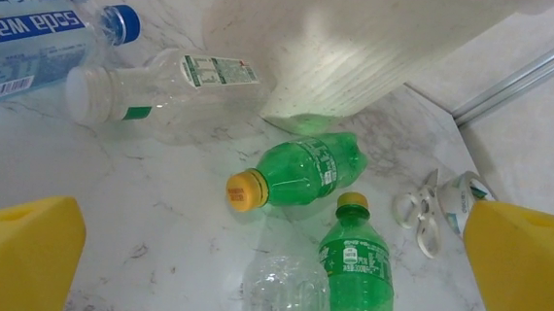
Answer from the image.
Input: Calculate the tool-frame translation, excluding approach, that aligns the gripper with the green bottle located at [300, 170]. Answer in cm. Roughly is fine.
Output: right 2 cm / down 14 cm
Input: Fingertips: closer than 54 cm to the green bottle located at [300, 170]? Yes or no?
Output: yes
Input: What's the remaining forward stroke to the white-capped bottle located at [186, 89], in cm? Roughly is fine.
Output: 19 cm
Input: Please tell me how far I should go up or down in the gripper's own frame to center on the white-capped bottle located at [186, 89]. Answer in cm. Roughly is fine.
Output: down 6 cm
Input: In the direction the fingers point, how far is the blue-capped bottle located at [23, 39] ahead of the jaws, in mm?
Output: 144 mm
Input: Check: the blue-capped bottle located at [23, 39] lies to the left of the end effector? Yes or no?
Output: yes
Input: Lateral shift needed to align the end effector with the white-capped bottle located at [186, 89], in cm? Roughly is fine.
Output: left 7 cm
